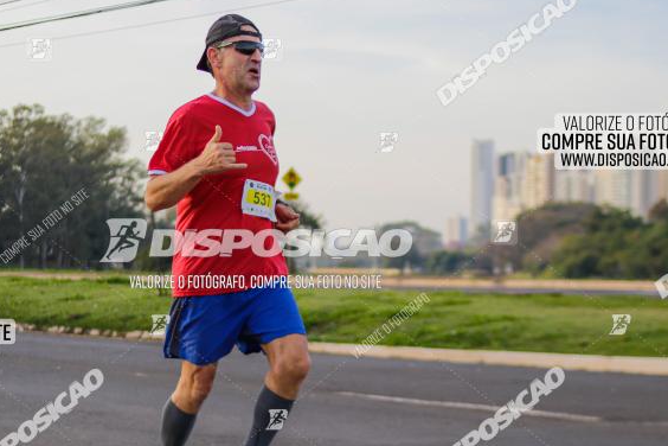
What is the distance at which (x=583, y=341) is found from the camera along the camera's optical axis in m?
16.8

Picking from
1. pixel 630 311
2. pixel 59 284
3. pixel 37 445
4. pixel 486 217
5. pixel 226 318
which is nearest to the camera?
pixel 226 318

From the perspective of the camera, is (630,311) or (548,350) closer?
(548,350)

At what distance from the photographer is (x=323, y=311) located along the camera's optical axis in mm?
20854

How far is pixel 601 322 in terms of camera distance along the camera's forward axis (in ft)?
61.8

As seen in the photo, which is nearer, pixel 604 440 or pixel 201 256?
pixel 201 256

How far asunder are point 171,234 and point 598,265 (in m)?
29.9

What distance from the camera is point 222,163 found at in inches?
187

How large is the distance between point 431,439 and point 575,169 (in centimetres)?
754

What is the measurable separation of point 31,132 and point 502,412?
1788cm

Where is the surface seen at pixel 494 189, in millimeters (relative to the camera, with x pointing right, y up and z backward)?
(8549, 1790, -63131)

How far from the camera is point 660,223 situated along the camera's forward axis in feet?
128

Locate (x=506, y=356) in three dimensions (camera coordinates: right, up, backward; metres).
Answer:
(2.30, -1.78, -15.71)

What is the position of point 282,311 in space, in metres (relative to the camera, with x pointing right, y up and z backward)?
(-0.23, -0.39, -5.15)

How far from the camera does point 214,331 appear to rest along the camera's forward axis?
506 cm

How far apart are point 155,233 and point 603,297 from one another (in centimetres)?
1389

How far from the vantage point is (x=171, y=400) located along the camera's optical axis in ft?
17.5

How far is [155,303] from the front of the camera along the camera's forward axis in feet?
75.0

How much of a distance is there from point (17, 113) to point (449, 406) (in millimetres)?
16139

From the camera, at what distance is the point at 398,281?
159 ft

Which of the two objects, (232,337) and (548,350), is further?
(548,350)

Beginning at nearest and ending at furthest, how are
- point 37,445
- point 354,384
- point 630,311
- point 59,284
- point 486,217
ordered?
point 37,445 → point 354,384 → point 486,217 → point 630,311 → point 59,284

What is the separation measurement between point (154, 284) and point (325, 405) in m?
16.1
